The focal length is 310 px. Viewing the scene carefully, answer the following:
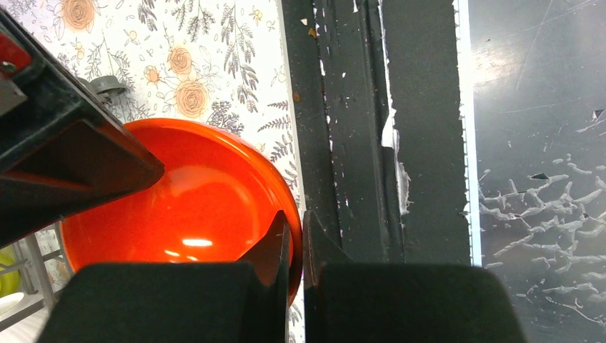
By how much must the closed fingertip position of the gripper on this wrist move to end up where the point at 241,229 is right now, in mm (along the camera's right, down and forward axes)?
(-33, 12, 20)

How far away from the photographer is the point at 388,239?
0.301m

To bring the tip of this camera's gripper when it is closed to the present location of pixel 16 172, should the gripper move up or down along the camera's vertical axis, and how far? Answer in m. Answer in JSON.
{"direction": "up", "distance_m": 0.019}

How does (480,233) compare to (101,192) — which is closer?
(101,192)

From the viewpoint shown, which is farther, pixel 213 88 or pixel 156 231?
pixel 213 88

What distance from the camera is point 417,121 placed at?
0.275 m

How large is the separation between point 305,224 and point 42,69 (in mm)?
91

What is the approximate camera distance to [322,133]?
30.3 cm

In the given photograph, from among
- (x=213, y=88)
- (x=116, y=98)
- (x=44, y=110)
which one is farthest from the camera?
(x=116, y=98)

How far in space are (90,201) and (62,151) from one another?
3.0 cm

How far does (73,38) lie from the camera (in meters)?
0.352

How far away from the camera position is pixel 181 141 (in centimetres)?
14.9

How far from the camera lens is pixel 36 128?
0.225 feet

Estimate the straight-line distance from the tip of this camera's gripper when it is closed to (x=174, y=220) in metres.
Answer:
0.074

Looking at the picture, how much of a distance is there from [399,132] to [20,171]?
10.22 inches

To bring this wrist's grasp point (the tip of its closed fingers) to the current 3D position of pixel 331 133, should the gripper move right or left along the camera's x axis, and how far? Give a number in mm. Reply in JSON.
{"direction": "right", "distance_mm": 28}

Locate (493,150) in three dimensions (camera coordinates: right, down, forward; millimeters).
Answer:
(164, -21, 264)

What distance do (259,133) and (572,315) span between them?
0.334 meters

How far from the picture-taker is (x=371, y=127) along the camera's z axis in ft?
0.943

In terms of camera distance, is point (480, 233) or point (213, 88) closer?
point (480, 233)

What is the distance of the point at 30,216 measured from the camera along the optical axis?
0.099 m

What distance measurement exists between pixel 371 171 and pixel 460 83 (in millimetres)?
107

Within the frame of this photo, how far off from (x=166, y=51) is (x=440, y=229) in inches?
13.07

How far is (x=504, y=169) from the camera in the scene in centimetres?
26.4

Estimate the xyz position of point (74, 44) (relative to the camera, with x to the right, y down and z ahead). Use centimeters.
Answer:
(-26.7, -15.1, 35.3)

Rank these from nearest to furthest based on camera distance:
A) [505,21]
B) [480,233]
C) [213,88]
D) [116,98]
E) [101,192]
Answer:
[101,192]
[505,21]
[480,233]
[213,88]
[116,98]

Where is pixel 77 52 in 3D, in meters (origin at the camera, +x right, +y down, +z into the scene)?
(-0.265, -0.143, 0.355)
